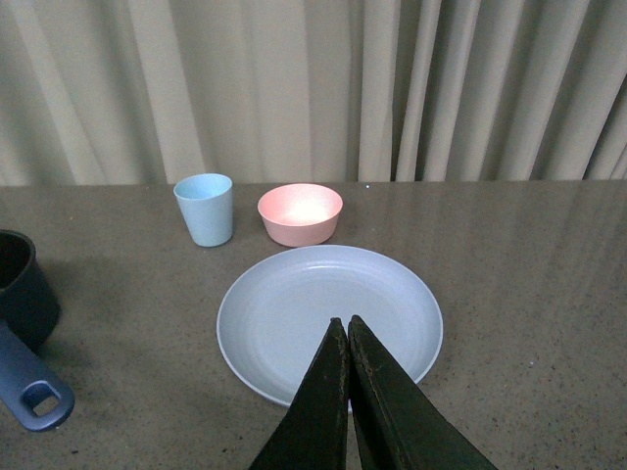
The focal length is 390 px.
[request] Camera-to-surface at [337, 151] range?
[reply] ~70.0 centimeters
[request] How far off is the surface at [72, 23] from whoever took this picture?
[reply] ~56.5 centimeters
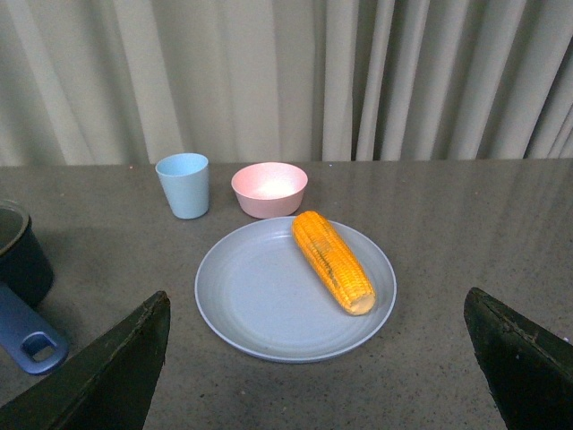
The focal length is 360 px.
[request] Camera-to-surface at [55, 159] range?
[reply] ~75.7 centimeters
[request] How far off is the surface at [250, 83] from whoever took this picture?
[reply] ~62.8 centimeters
